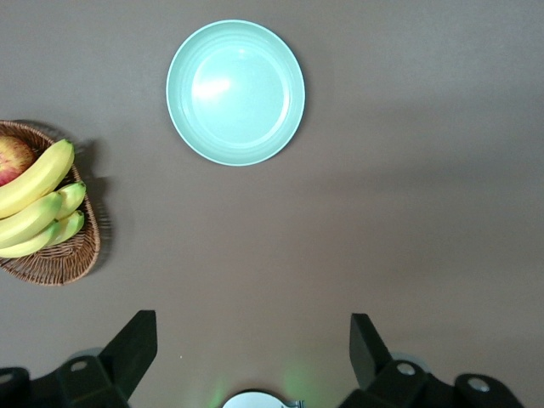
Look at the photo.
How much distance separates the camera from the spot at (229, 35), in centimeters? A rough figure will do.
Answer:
46 centimeters
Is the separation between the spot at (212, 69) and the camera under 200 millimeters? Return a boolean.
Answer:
false
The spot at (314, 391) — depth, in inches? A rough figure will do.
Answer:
27 inches
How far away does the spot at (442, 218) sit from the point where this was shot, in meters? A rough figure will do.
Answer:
0.55 meters
